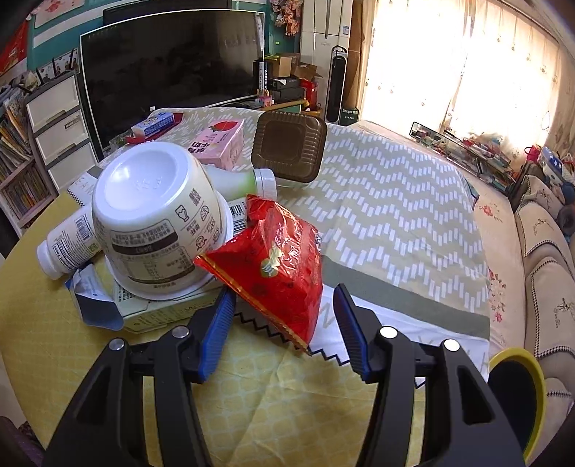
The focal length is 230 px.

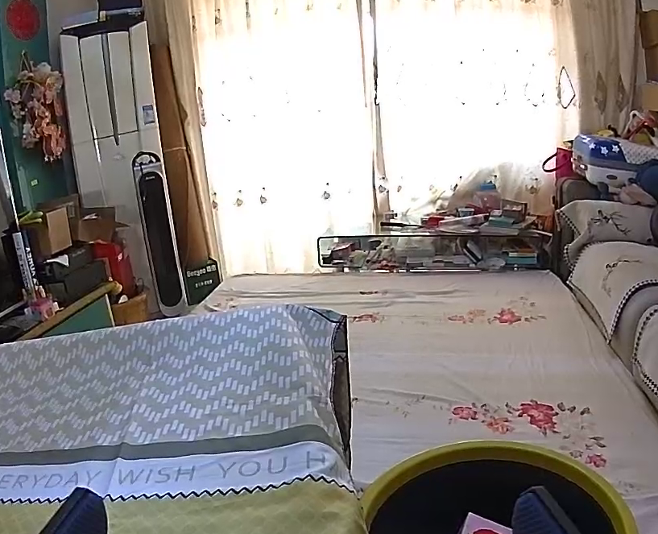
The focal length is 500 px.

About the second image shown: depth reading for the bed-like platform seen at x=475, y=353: 163.4 cm
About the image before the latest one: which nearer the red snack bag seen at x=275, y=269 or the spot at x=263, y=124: the red snack bag seen at x=275, y=269
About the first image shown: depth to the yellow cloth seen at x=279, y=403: 10.3 cm
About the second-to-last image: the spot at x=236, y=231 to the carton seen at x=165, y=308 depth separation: 3.8 cm
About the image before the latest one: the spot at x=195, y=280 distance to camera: 11.8 cm
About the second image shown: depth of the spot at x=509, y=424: 121.1 cm
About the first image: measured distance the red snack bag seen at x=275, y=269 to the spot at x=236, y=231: 5.3 cm
